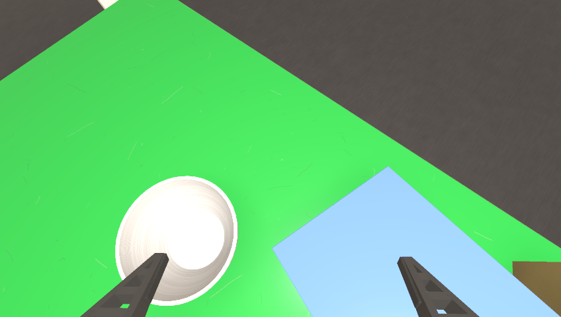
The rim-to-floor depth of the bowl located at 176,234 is 2 inches.
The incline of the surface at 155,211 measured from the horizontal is 65 deg.
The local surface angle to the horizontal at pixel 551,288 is 90 deg.
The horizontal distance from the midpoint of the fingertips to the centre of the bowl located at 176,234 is 4 inches.
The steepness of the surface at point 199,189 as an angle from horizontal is 68 deg.
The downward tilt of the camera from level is 68 deg.
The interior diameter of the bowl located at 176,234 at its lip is 4 inches.
